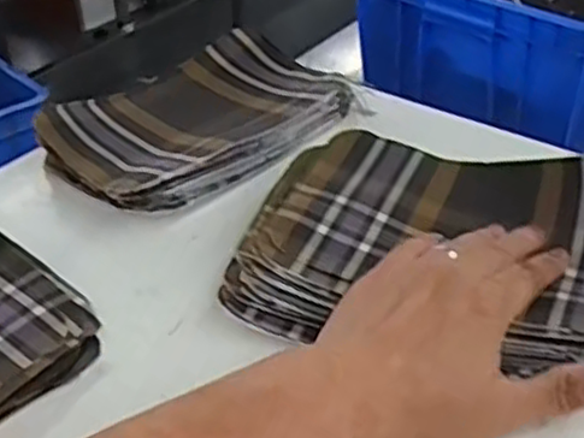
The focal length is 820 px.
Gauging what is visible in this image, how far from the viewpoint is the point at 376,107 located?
612 mm

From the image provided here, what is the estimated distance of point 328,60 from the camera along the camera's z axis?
1438 mm

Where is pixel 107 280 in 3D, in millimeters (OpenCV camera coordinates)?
(-105, 35, 470)

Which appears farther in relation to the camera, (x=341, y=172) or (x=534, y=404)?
(x=341, y=172)

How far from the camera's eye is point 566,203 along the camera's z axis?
47.5 cm

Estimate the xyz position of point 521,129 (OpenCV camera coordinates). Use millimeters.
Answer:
(289, -113, 1032)

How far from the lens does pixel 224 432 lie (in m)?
0.302

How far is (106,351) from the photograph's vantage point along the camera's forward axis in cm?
42.6

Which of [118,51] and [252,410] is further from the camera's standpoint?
[118,51]

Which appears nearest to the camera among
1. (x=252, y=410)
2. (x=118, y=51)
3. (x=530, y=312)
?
(x=252, y=410)

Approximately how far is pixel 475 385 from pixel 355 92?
11.46 inches

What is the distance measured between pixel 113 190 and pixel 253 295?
12.4 cm

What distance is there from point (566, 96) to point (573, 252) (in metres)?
0.567

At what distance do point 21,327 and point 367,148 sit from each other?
24.0 cm

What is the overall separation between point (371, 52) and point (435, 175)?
2.253 ft

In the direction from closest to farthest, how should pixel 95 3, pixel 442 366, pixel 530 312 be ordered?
pixel 442 366 < pixel 530 312 < pixel 95 3

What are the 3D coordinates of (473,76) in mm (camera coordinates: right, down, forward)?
(234, -184, 1058)

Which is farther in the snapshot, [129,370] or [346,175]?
[346,175]

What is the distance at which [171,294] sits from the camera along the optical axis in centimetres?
46.5

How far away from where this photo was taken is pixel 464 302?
15.26 inches

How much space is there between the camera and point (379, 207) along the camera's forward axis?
19.32 inches

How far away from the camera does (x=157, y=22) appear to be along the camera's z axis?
7.192ft
